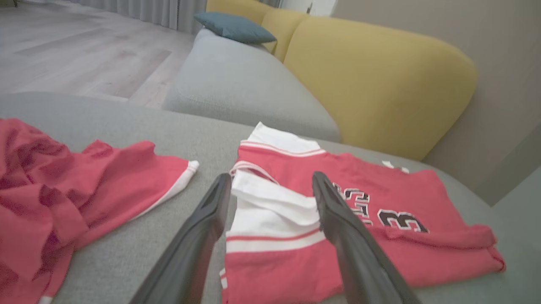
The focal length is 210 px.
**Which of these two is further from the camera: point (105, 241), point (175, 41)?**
I'd go with point (175, 41).

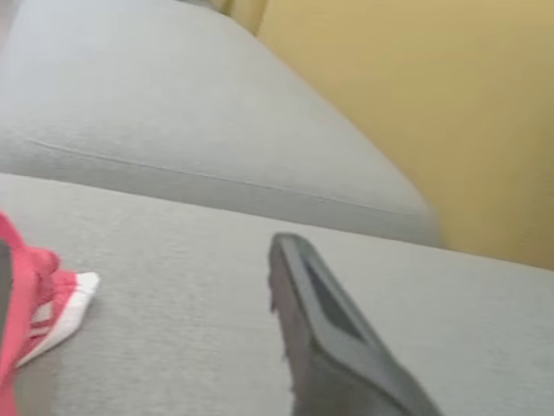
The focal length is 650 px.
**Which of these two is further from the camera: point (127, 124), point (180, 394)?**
I'd go with point (127, 124).

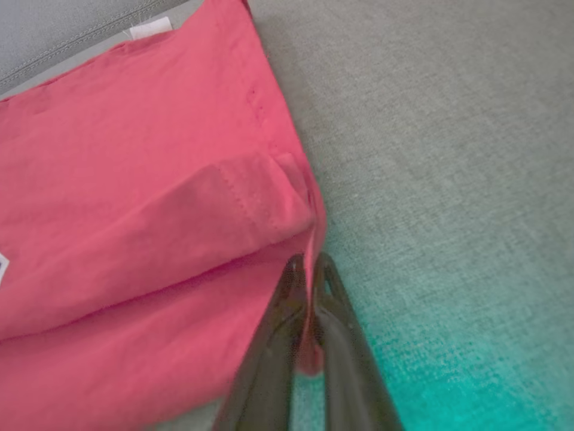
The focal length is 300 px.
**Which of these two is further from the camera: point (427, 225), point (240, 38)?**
I'd go with point (240, 38).

